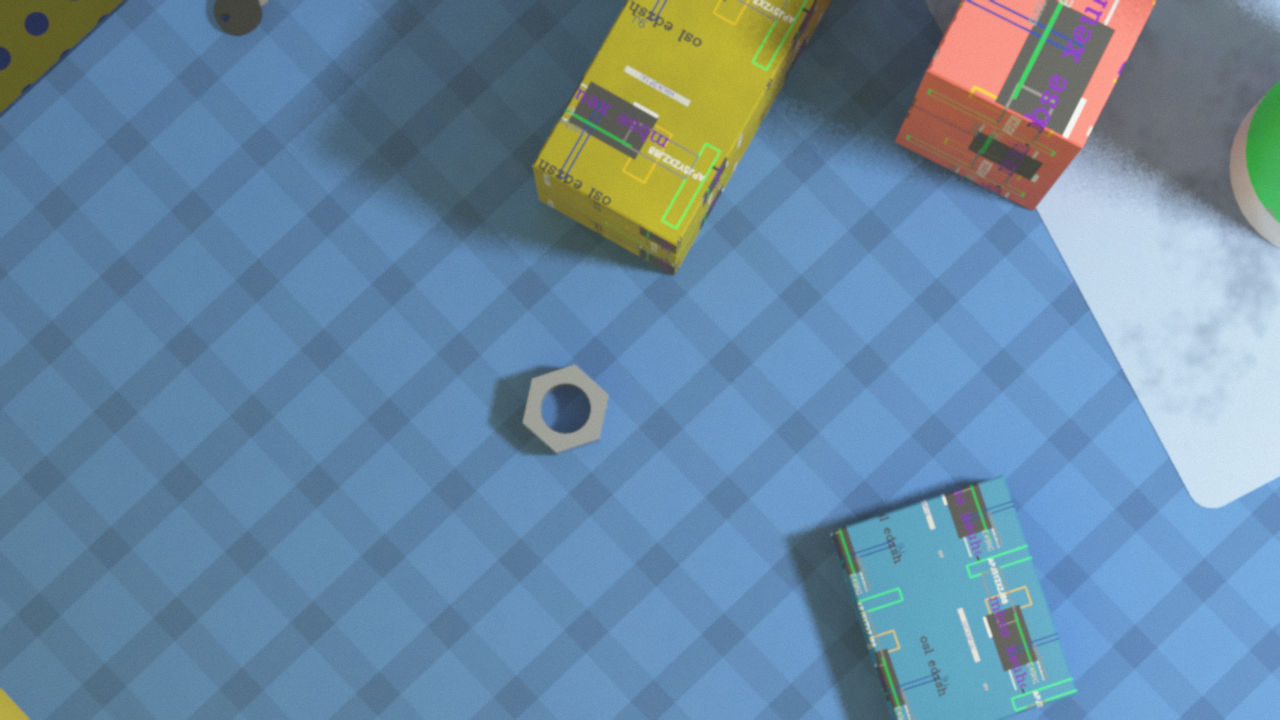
### How far does the spot at pixel (360,453) sit from the box located at (954,608) in feet? Tell me briefly.
Around 0.8 feet.

### how far away is the box located at (954,608) from the camera in this shot
(in feet) Tell me briefly.
Roughly 4.8 feet.

### How far do you reckon the nut located at (552,384) is from the spot at pixel (1058,417) in feet? Tell me briefly.
approx 0.7 feet

